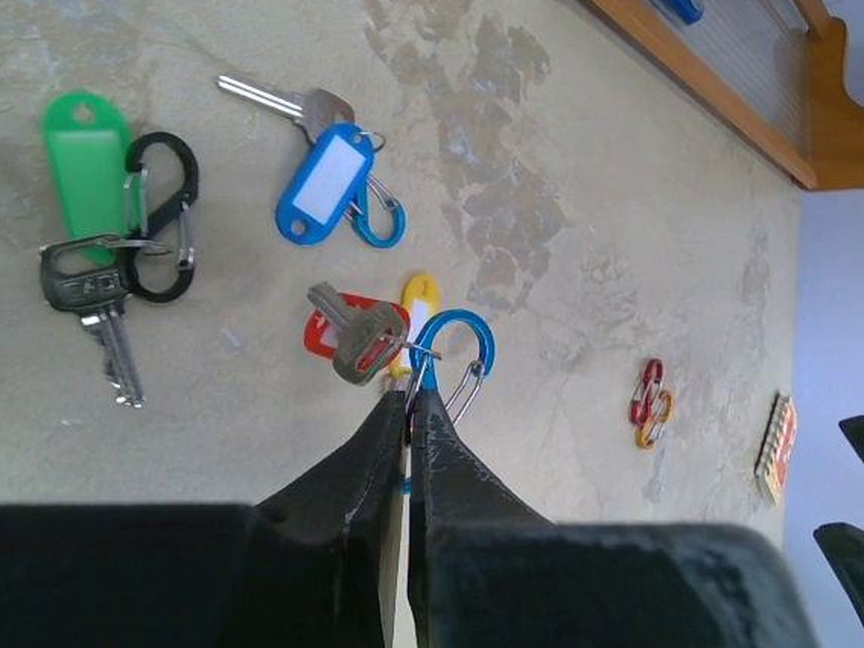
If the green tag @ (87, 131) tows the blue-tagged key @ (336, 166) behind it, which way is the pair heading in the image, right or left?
left
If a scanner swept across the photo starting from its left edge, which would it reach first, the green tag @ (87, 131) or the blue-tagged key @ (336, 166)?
the green tag
